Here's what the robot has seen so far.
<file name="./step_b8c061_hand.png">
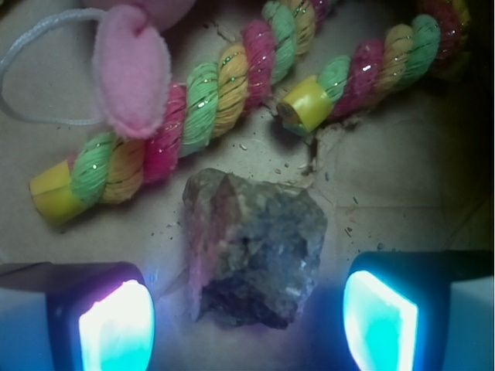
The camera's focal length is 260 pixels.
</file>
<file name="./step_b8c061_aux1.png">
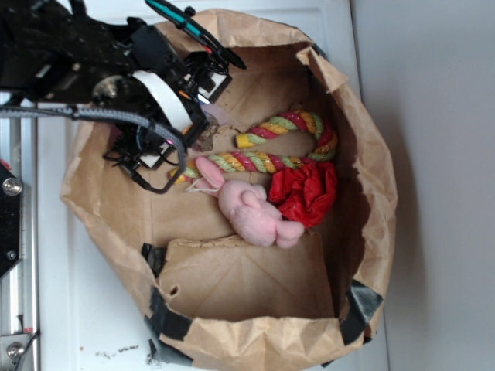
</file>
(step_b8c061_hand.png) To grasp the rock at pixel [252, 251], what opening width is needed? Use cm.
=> Approx. 3.0 cm
